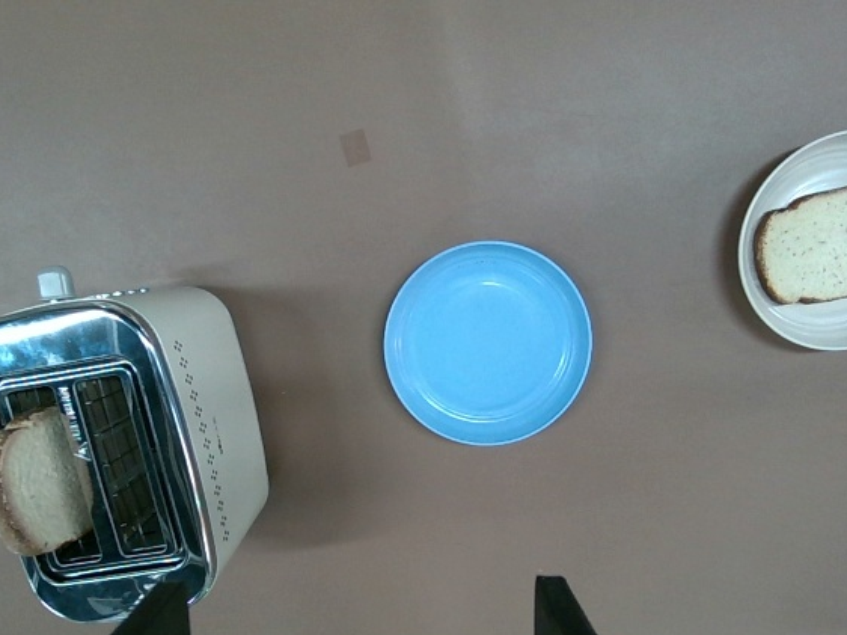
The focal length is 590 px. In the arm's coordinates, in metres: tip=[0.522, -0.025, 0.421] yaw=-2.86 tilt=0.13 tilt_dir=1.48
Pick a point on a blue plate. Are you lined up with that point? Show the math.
Blue plate: at (486, 331)
Going straight down, the gripper lands at: (413, 341)
Gap right in the image ≈ 0.072 m
Gap up in the image ≈ 0.008 m
Image right, in the arm's axes = (cos(yaw), sin(yaw)) = (cos(-2.86), sin(-2.86)) = (-0.961, -0.278)
Image up, in the arm's axes = (-sin(yaw), cos(yaw)) = (0.278, -0.961)
Move = gap right × image right + gap up × image up = 0.072 × (-0.961, -0.278) + 0.008 × (0.278, -0.961) = (-0.067, -0.028) m
New position = tip + move = (0.522, -0.025) + (-0.067, -0.028) = (0.455, -0.053) m
Length of the move = √((-0.067)² + (-0.028)²) = 0.073 m
Lined up (within 0.02 m)? 0.073 ≥ 0.02, so no
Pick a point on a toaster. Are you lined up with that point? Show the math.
Toaster: at (142, 368)
Going straight down, the gripper lands at: (413, 341)
Gap right in the image ≈ -0.186 m
Gap up in the image ≈ 0.011 m (as if seen from straight overhead; perspective puts the point's pixel below the landing spot)
Image right, in the arm's axes = (cos(yaw), sin(yaw)) = (cos(-2.86), sin(-2.86)) = (-0.961, -0.278)
Image up, in the arm's axes = (-sin(yaw), cos(yaw)) = (0.278, -0.961)
Move = gap right × image right + gap up × image up = -0.186 × (-0.961, -0.278) + 0.011 × (0.278, -0.961) = (0.182, 0.041) m
New position = tip + move = (0.522, -0.025) + (0.182, 0.041) = (0.704, 0.016) m
Length of the move = √(0.182² + 0.041²) = 0.187 m
Lined up (within 0.02 m)? 0.187 ≥ 0.02, so no
